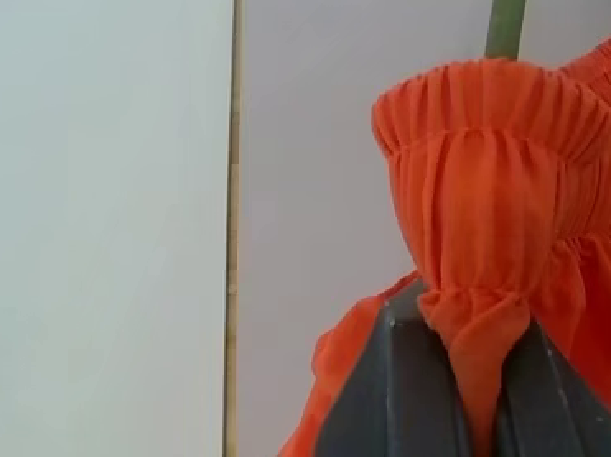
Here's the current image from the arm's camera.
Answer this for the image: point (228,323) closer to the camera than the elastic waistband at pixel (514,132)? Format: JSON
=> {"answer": false}
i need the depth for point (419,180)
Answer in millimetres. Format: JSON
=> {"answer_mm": 73}
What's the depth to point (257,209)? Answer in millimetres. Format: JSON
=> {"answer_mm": 347}
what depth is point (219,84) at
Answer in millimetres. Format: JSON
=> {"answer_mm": 390}
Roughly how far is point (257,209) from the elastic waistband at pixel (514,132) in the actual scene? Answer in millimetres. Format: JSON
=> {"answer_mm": 280}
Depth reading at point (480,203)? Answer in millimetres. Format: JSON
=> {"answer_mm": 69}
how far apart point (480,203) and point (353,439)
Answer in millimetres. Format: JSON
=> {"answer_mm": 28}
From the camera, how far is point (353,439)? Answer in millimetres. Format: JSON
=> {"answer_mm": 64}
